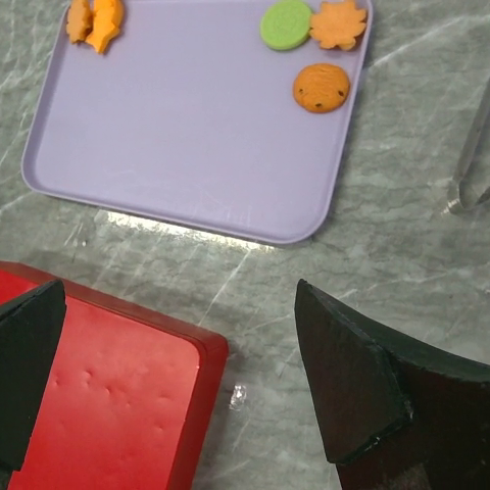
Operator: For my lab report, what is the width of the orange cookie @ (321, 87)? Tell me briefly.
Robot: Approximately 4.3 cm.
Operator: Judging from the image, how far is the shiny red box @ (133, 387) from the green cookie @ (287, 19)? Tell me briefly.
Robot: Around 31.8 cm.
Operator: Estimate how far the lilac tray @ (180, 128) lies from the orange cookie @ (321, 87) in the physical scene. Tell me briefly.
Robot: 12.5 cm
Operator: Looking at this photo, what's the depth of the green cookie @ (287, 19)? Answer in a sentence.
Robot: The green cookie @ (287, 19) sits about 33.5 cm away.
Operator: Need to know the nearer one: the lilac tray or the shiny red box. Answer in a sentence.
Robot: The nearer one is the shiny red box.
